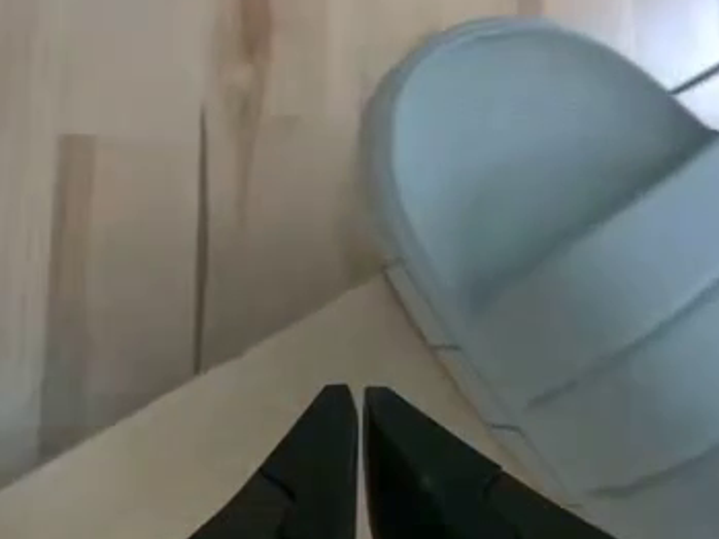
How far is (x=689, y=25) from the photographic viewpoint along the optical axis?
29.8 centimetres

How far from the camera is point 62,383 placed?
18.8 centimetres

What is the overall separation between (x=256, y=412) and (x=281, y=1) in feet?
0.480

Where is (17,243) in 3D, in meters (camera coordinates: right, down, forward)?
(-0.101, -0.008, 0.191)

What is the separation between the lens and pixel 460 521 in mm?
64

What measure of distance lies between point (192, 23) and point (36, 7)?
49 millimetres

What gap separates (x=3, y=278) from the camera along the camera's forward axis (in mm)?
188

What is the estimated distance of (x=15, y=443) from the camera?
180 millimetres

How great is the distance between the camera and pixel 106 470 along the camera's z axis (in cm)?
16.3

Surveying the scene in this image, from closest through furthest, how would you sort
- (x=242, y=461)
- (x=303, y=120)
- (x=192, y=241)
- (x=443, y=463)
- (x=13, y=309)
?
(x=443, y=463)
(x=242, y=461)
(x=13, y=309)
(x=192, y=241)
(x=303, y=120)

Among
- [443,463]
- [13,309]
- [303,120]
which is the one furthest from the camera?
[303,120]

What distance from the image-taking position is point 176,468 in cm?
16.4

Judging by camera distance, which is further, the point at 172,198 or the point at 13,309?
the point at 172,198

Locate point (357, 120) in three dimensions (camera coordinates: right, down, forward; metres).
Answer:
(-0.001, -0.052, 0.237)

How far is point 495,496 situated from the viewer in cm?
6.9

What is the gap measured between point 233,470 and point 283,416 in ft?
0.059

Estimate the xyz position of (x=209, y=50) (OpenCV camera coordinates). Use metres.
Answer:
(-0.050, -0.073, 0.223)

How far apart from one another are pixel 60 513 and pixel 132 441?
0.025 metres

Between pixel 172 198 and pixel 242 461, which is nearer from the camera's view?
pixel 242 461

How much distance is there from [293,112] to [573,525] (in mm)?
188

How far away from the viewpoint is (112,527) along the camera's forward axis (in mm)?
159

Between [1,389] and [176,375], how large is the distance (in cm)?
4.9

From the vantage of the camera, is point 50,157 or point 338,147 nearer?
point 50,157
